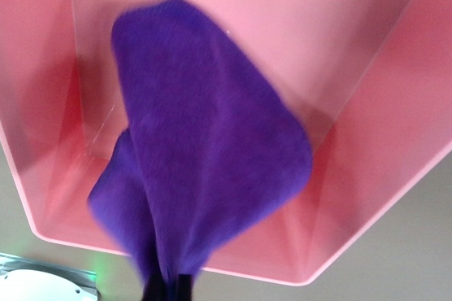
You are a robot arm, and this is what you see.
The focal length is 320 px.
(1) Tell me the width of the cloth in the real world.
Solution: 5.4 in
